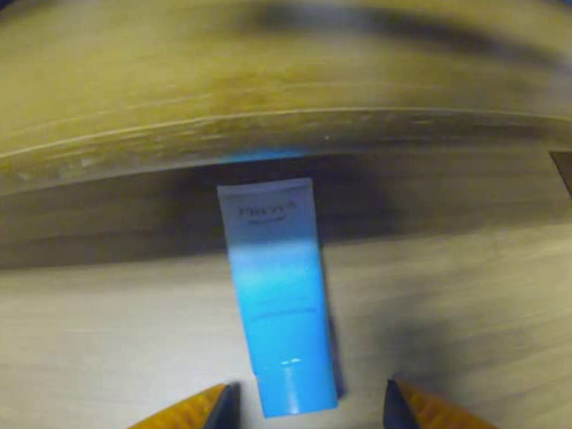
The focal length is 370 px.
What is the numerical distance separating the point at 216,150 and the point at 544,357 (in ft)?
0.647

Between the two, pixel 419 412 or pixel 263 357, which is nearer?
pixel 419 412

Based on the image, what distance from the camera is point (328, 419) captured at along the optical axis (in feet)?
0.477

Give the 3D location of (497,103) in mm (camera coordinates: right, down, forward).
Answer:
(47, -31, 73)

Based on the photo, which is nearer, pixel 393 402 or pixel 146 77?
pixel 146 77

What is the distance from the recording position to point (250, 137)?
0.071m

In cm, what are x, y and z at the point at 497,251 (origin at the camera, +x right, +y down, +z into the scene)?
(11.5, 2.1, 18.0)

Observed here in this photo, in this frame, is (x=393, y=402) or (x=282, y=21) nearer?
(x=282, y=21)

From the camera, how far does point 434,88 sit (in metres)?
0.074

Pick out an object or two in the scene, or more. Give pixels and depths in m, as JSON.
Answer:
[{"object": "wooden countertop", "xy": [258, 54], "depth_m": 0.080}, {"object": "blue plastic tube", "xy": [278, 293], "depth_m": 0.152}]

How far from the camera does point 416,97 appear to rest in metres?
0.072

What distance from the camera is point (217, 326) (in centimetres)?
16.5

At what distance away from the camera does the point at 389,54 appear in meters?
0.081

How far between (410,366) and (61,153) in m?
0.168

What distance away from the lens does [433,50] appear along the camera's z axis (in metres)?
0.083

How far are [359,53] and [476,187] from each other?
0.497 ft

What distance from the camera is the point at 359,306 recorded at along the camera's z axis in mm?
169

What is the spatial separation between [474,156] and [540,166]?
0.172ft
